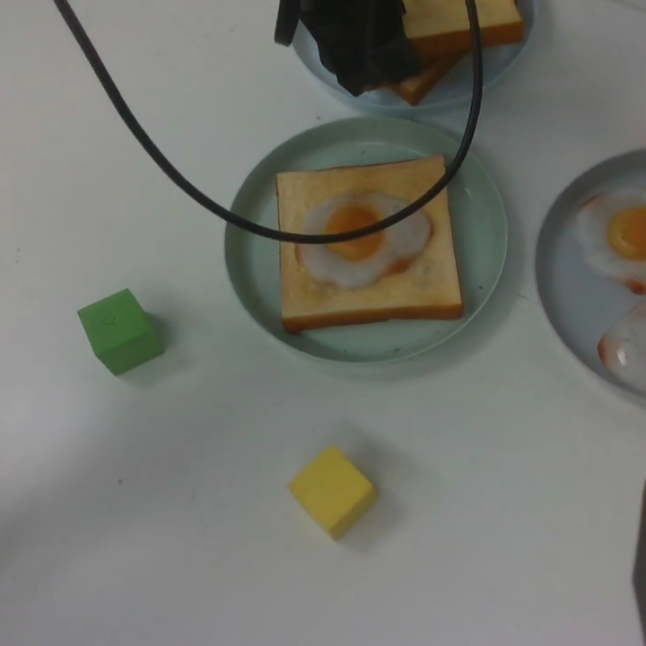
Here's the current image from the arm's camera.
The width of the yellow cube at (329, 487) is 0.04 meters.
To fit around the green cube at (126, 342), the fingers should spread 0.04 meters.
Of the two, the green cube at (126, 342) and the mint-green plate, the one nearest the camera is the green cube.
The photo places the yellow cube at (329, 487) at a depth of 0.45 meters.
